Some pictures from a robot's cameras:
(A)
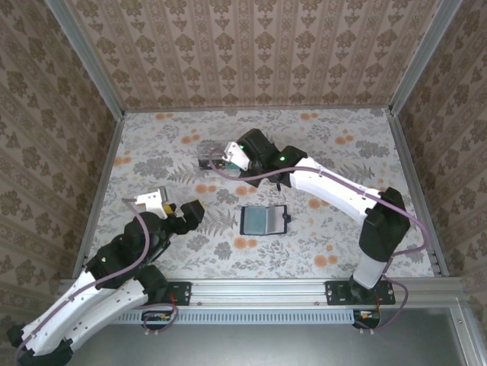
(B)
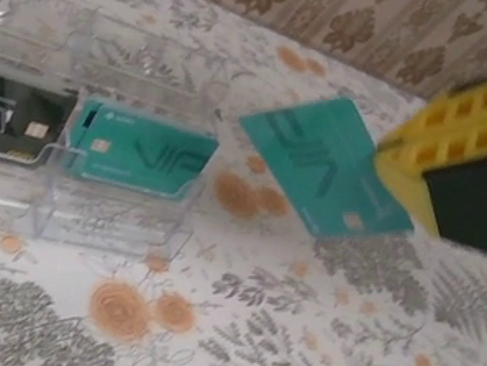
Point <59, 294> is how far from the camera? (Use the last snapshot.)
36.3 cm
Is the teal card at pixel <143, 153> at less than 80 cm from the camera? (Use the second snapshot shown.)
Yes
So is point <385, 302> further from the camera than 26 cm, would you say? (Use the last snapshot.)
Yes
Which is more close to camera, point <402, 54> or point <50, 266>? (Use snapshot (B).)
Point <50, 266>
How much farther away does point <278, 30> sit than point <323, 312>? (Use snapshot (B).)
30.6 cm
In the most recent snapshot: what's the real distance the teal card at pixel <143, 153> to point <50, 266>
9.1 cm
